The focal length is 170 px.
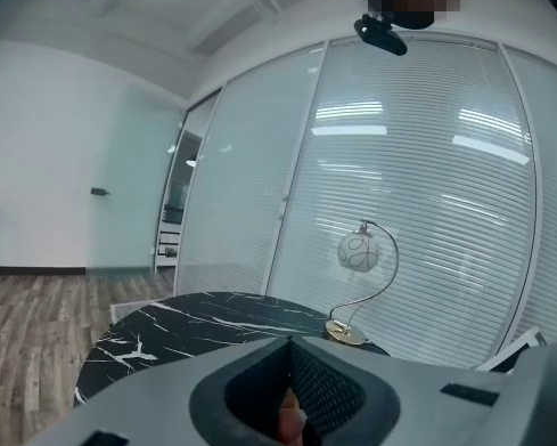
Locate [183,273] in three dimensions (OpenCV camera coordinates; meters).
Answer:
(-0.911, 0.455, 1.494)

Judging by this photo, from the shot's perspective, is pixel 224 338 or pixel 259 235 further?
pixel 259 235

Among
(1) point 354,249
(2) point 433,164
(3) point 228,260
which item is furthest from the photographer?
(3) point 228,260

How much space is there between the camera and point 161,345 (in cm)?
29.2

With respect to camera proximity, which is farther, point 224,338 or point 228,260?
point 228,260

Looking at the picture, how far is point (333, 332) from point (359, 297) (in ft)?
0.689

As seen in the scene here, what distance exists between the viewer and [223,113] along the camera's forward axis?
143.9 centimetres

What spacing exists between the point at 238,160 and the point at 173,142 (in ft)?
5.491

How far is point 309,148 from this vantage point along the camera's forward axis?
86.2 cm

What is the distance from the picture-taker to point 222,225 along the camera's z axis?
1.185 m

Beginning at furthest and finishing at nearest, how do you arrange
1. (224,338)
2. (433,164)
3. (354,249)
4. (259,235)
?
(259,235), (433,164), (354,249), (224,338)

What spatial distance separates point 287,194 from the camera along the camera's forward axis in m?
0.883

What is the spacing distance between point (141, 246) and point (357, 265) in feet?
8.719

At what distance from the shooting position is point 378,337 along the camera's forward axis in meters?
0.531

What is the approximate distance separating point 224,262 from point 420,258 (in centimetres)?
109.5

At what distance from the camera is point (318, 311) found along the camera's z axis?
0.670 m

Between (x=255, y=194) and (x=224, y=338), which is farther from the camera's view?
(x=255, y=194)

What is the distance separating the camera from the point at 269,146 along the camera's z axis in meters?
1.023

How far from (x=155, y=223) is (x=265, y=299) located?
2.245m

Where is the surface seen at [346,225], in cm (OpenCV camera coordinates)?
(29.0, 0.5, 70.1)

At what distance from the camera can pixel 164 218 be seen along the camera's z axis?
7.715 feet

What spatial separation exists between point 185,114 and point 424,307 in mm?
3139

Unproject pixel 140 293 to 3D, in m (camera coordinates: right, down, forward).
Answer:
(-1.648, 0.770, 1.634)
